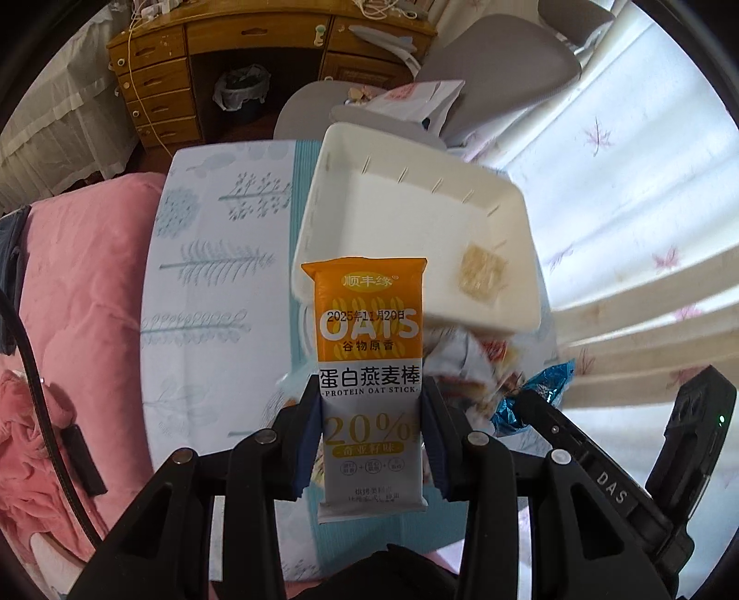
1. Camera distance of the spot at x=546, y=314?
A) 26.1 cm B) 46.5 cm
B
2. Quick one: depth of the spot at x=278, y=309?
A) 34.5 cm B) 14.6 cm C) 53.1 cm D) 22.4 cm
A
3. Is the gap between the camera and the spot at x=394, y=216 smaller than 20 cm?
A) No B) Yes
A
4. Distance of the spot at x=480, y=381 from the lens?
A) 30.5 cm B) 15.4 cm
A
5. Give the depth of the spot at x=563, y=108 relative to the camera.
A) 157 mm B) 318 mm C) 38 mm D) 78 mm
B
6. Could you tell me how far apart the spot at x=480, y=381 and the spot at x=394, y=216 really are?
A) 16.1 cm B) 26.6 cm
B
